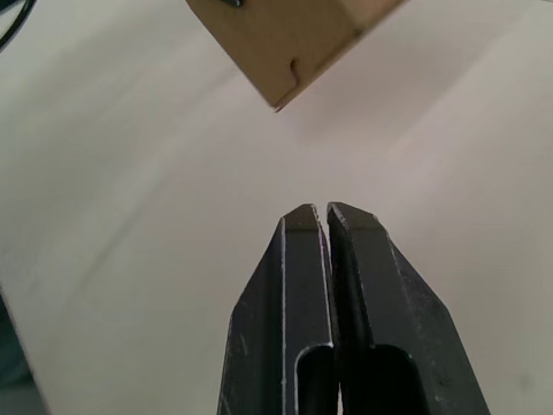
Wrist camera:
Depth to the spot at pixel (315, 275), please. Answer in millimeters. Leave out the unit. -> 69
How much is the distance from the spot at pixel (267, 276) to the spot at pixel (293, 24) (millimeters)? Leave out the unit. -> 107
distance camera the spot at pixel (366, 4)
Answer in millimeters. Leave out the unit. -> 123
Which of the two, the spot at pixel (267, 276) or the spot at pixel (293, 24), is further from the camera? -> spot at pixel (293, 24)
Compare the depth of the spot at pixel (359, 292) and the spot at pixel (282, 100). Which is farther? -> spot at pixel (282, 100)
